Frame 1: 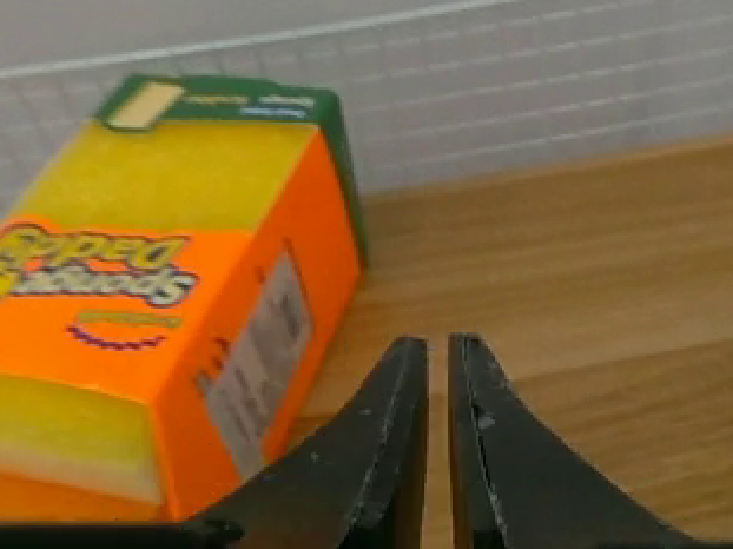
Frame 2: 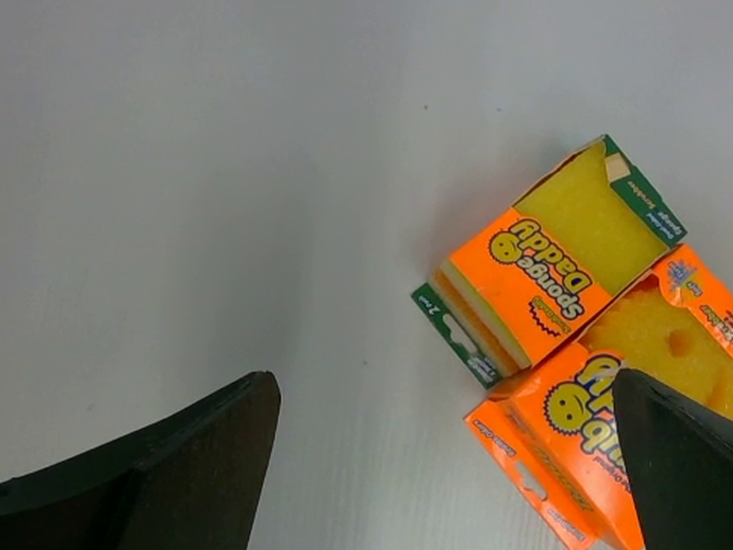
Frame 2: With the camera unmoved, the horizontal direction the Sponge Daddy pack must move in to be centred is left.
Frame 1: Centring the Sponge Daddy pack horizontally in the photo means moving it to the right.
